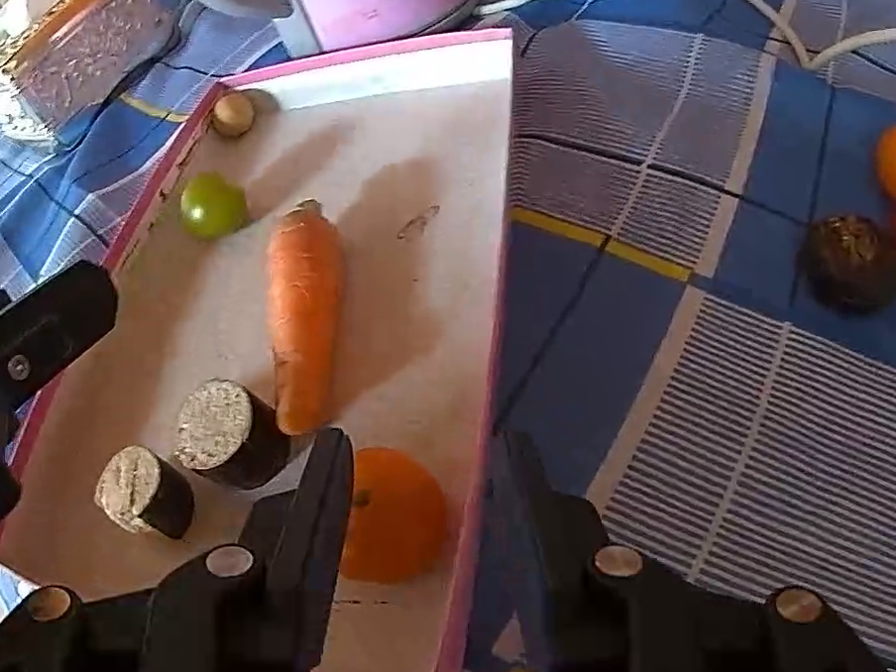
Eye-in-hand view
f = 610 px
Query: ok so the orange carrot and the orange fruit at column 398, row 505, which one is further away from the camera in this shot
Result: The orange carrot is deeper.
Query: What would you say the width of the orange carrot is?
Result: roughly 2.6 centimetres
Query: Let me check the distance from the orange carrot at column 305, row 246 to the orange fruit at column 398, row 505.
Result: 11.3 centimetres or so.
